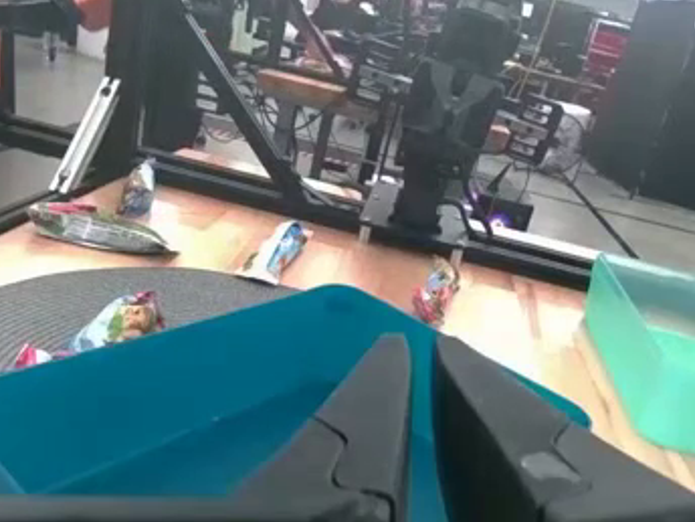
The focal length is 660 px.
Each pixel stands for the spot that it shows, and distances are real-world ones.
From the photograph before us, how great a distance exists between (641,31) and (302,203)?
5331 millimetres

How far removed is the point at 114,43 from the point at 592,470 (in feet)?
2.512

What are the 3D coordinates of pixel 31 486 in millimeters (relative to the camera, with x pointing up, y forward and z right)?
(-102, 292, -143)

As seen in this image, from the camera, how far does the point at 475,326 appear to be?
590 millimetres

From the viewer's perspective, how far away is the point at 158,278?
1.744 feet

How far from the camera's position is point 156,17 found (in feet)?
2.371

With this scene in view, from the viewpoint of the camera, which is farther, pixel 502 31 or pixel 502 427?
pixel 502 31

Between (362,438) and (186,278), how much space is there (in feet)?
1.609

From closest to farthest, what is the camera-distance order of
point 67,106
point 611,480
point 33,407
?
point 611,480 → point 33,407 → point 67,106

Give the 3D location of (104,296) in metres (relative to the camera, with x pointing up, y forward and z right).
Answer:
(-0.026, 0.483, -0.181)

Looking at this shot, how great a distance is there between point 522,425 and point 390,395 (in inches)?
0.68

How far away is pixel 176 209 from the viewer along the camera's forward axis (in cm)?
69.9

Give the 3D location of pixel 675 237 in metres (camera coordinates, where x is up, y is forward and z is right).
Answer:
(0.170, 4.685, 2.387)

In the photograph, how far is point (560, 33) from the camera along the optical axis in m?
5.213

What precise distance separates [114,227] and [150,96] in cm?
26.9

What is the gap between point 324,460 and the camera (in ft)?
0.219

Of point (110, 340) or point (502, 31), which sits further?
point (502, 31)

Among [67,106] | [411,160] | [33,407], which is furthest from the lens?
[67,106]

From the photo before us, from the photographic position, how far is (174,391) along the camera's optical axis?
34.3 centimetres

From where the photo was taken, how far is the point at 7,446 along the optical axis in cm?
27.7

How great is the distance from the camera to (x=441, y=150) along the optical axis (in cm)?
70.9

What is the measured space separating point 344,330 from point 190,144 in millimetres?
520

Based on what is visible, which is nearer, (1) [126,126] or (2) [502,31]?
(2) [502,31]
